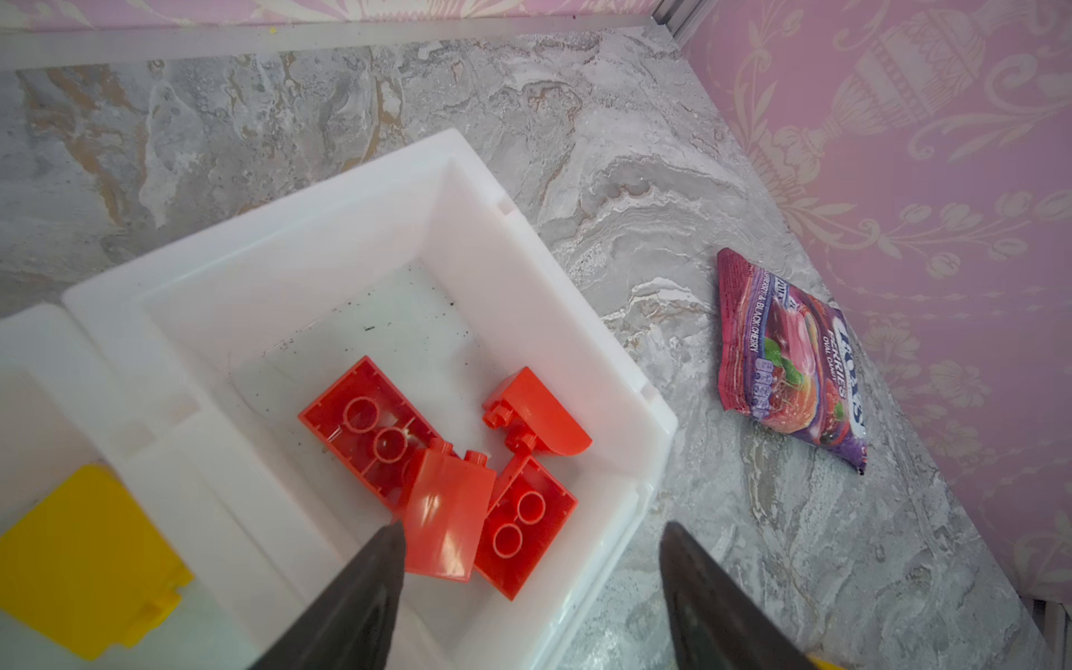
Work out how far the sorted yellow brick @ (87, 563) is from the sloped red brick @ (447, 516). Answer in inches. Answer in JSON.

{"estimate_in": 3.9}

